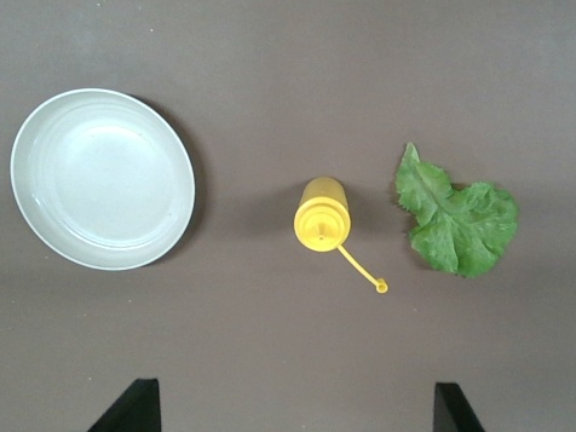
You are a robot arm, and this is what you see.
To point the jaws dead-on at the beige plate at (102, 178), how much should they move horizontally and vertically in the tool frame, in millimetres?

left: 242, up: 67

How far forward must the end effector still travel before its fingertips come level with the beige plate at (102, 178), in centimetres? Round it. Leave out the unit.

37

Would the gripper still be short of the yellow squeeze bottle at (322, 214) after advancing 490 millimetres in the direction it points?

no

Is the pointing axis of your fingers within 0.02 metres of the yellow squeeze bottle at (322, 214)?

no

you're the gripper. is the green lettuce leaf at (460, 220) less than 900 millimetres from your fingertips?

yes

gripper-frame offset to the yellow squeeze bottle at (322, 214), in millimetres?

right: 5, up: 40, forward: 227

